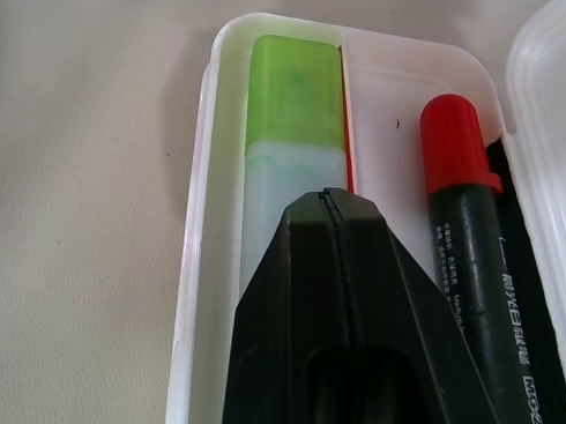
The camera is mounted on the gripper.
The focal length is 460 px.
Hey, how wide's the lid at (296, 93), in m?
0.025 m.
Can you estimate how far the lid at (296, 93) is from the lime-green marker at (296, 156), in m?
0.019 m.
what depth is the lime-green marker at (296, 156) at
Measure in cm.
11.2 cm.
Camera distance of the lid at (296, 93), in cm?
12.1 cm.
